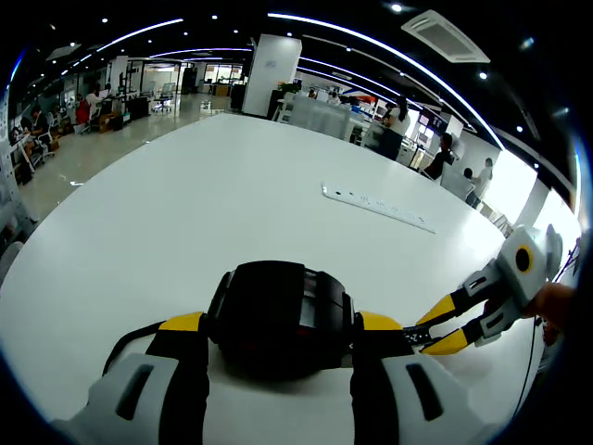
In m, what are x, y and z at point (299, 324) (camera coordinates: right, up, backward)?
(0.005, -0.040, -0.074)

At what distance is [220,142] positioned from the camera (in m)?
0.45

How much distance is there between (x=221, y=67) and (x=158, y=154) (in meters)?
6.53

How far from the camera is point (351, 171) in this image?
0.50 m

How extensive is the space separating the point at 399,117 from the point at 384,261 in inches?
111.51

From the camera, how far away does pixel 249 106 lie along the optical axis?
432.4 centimetres

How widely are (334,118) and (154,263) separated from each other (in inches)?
59.12

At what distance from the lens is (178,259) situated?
17.5 centimetres

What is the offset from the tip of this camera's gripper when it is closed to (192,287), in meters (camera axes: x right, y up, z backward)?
(-0.090, 0.002, -0.041)

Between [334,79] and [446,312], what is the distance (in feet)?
22.69

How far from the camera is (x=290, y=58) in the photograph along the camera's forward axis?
3.63 metres

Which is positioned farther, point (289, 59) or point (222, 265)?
point (289, 59)

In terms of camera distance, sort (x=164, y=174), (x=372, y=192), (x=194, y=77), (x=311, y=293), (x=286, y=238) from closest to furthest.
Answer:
(x=311, y=293) < (x=286, y=238) < (x=164, y=174) < (x=372, y=192) < (x=194, y=77)

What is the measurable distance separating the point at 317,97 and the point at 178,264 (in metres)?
5.46

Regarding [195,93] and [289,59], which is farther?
[195,93]

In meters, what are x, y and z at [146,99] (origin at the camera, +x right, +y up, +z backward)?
(-3.317, 2.963, -2.973)

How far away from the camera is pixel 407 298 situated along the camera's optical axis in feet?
0.67

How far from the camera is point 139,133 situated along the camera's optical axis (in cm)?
232.3

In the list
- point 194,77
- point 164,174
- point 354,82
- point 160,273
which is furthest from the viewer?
point 354,82

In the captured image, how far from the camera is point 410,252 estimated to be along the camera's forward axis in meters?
0.28

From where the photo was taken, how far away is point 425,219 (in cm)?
40.8

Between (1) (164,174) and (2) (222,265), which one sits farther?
(1) (164,174)

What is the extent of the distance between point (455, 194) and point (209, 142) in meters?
1.59

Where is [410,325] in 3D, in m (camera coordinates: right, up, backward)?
(0.139, -0.114, -0.171)

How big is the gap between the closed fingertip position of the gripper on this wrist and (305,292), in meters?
0.04

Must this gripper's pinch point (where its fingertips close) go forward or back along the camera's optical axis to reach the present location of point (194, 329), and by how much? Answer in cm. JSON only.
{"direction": "back", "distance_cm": 3.4}

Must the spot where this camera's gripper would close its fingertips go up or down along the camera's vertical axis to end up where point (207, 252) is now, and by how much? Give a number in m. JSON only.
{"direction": "up", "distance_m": 0.031}
